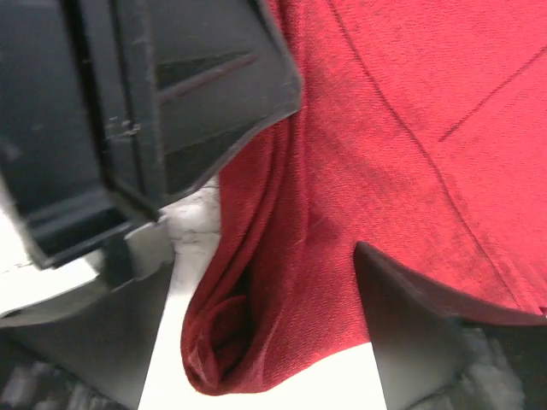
fingertips to the cloth @ (411, 154) along approach axis (millimetres): 42
the cloth @ (411, 154) horizontal offset from tool tip (millimetres; positive means right): 72
